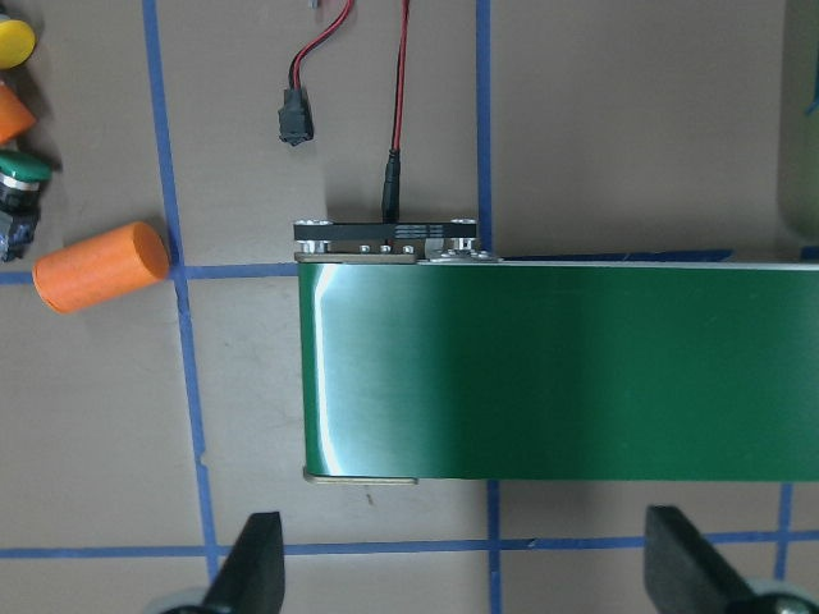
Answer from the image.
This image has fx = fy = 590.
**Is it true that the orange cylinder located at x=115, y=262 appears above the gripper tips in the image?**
yes

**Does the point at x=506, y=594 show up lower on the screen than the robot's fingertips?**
yes

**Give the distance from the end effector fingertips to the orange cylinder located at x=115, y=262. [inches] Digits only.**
14.0

